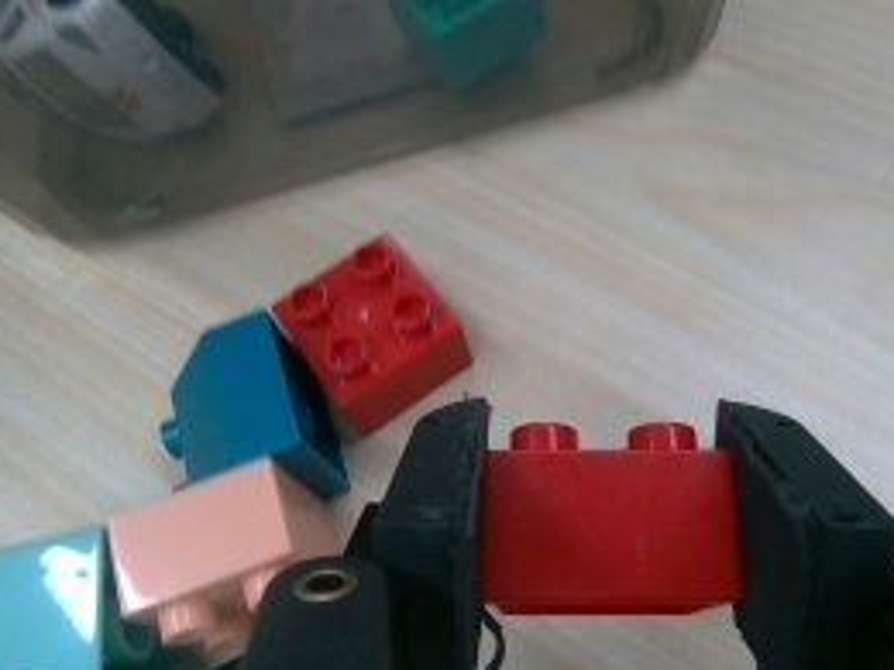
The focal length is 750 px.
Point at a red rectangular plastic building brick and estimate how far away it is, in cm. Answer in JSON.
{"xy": [366, 317], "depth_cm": 16.2}
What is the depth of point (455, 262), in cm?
18.9
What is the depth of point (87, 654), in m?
0.126
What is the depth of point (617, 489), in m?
0.094
